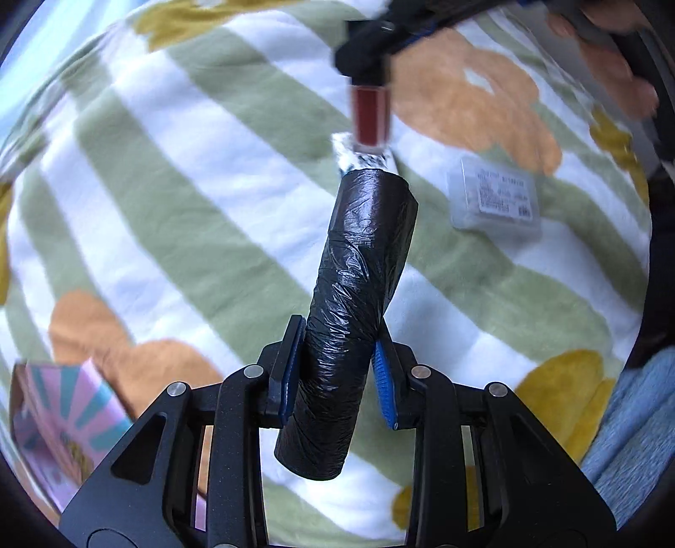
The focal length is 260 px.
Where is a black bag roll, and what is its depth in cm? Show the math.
Pixel: (371, 227)
Edge pixels: (308, 315), (377, 332)
Apparent size = √((377 − 308)² + (332 − 315)²) = 71 px
Actual size ≈ 2.8 cm
Depth = focal length × actual size / apparent size = 260 × 2.8 / 71 = 10.3 cm
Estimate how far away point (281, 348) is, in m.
0.088
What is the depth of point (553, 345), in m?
0.175
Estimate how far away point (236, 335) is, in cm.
18.8
